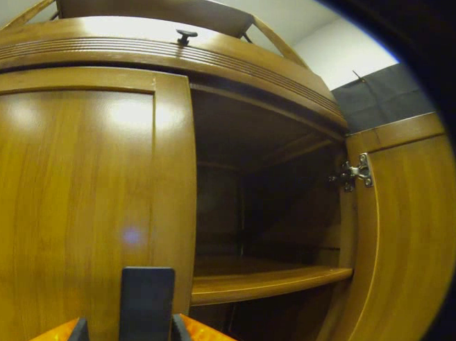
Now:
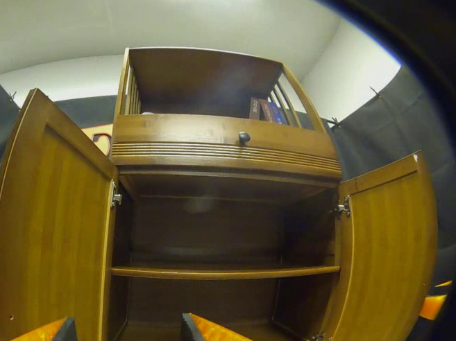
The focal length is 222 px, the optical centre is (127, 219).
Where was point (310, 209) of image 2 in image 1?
[290, 178]
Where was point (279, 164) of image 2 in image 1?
[252, 79]
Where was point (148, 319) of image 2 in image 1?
hidden
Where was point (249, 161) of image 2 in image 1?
[195, 63]
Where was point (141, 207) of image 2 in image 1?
hidden
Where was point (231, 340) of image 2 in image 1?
on the gripper
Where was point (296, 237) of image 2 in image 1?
[264, 219]
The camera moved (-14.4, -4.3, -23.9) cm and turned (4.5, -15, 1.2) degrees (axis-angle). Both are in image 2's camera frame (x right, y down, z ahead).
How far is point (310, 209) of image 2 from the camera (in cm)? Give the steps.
Match in image 1: (290, 178)
Lens distortion: too large to triangulate
Estimated depth ≈ 50.7 cm
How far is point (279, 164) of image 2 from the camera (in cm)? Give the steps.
Match in image 1: (252, 79)
Lens distortion: too large to triangulate
Estimated depth ≈ 39.3 cm
